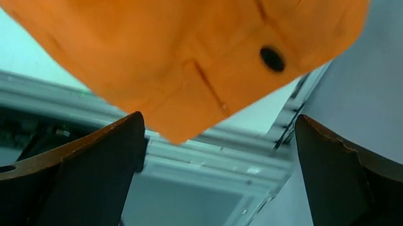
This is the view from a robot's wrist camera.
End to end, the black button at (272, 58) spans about two centimetres.
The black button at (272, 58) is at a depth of twenty centimetres.
